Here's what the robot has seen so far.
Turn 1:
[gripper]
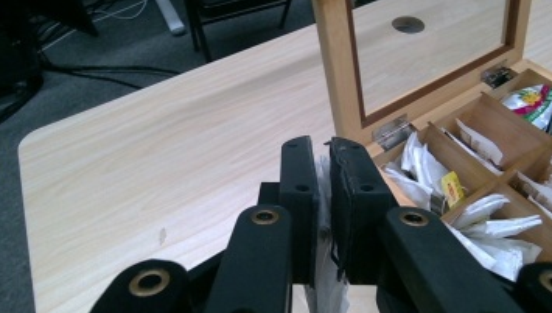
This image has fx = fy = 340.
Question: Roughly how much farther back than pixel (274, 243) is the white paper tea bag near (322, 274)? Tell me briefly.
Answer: Looks like 0.029 meters.

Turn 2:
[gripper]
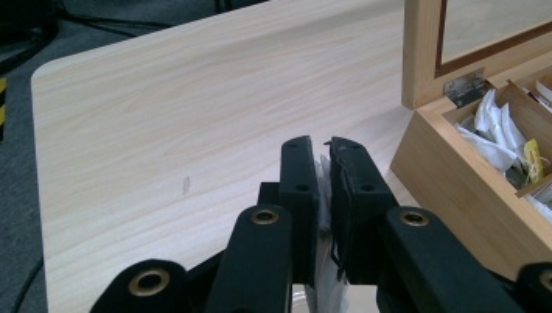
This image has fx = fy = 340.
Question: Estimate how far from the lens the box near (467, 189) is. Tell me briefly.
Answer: Close to 0.210 meters.

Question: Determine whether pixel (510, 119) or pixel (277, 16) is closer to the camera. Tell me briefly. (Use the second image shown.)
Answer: Going with pixel (510, 119).

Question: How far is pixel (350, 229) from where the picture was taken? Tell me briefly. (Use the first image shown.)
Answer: 0.080 meters from the camera.

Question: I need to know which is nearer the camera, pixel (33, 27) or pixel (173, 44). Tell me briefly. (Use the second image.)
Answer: pixel (173, 44)

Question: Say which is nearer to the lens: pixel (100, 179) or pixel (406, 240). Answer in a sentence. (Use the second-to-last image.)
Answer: The closer one is pixel (406, 240).

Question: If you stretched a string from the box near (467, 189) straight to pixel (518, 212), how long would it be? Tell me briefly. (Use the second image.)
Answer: 0.033 meters or so.

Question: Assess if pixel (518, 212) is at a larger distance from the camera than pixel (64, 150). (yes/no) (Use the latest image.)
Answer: No.

